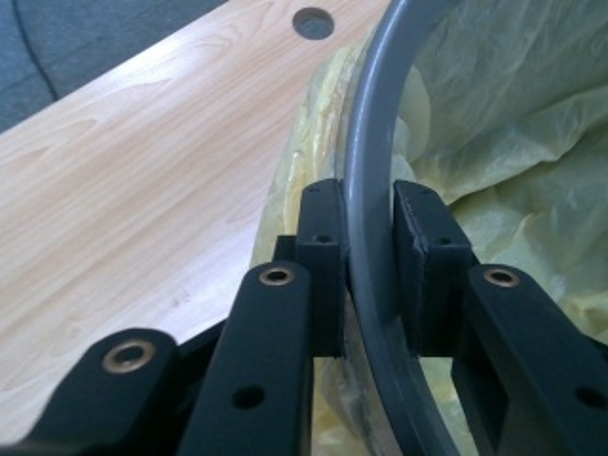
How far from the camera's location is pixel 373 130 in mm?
100

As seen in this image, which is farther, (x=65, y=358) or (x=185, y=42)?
(x=185, y=42)

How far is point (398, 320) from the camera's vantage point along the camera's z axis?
0.297 ft

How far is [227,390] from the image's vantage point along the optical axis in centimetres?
5.4

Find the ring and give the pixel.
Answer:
(371, 190)

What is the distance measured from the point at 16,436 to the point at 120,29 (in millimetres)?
1199

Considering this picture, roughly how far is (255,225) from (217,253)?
0.044 metres

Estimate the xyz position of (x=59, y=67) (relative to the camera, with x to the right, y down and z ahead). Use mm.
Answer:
(-663, -440, 1186)

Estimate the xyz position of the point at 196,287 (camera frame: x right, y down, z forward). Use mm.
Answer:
(-95, 53, 378)

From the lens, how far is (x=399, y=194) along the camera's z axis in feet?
0.320

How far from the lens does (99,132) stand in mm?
424

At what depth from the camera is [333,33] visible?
47.7 centimetres

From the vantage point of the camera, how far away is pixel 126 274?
0.380 meters

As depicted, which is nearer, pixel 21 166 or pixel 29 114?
pixel 21 166

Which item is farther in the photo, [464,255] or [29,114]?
[29,114]

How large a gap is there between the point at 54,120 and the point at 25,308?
0.603 ft

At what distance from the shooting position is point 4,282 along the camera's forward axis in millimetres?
376

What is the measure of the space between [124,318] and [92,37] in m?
1.146
